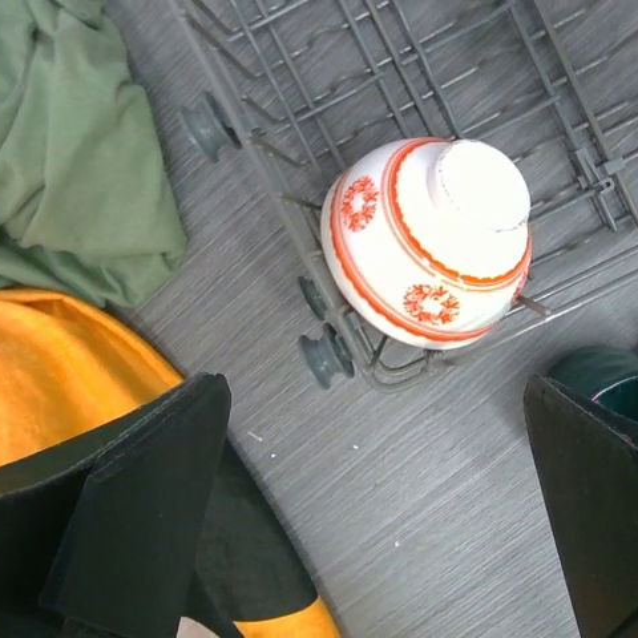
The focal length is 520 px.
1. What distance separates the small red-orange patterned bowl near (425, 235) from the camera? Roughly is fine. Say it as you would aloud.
Twenty-three centimetres
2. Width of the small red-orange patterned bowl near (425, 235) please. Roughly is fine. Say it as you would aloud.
Ten centimetres
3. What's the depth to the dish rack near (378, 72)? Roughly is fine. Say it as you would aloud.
Thirty centimetres
